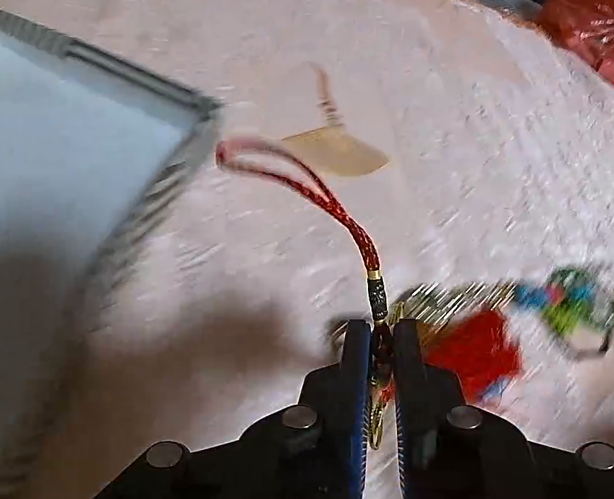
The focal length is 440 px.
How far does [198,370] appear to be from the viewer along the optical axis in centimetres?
20.1

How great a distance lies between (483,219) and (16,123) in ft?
1.085

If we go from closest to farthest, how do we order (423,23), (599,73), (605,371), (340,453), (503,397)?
(340,453) < (503,397) < (605,371) < (423,23) < (599,73)

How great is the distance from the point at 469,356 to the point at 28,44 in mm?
363

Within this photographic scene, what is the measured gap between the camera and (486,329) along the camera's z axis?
0.235 meters

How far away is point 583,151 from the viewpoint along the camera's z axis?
1.214 feet

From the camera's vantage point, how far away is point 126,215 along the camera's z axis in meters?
0.226

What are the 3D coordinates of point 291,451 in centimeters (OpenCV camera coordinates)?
(-0.4, 3.8, 7.7)

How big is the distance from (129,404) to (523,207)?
0.298 metres

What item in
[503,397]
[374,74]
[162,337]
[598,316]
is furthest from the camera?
[374,74]

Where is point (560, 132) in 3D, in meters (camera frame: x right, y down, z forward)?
(0.253, -0.118, 0.375)

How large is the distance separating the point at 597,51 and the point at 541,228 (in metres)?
0.368

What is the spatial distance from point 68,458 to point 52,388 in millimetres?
34

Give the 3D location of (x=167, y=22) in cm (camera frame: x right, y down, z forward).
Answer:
(-12.3, -18.3, 31.6)

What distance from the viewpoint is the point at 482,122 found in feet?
1.130

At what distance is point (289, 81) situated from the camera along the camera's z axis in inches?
12.25

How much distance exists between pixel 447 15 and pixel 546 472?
1.618 ft

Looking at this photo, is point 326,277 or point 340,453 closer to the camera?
point 340,453

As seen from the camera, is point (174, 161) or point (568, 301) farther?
point (568, 301)

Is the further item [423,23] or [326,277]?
[423,23]

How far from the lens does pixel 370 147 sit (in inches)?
11.68

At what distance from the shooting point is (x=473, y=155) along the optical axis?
0.320m

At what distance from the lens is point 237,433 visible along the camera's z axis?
0.190 metres
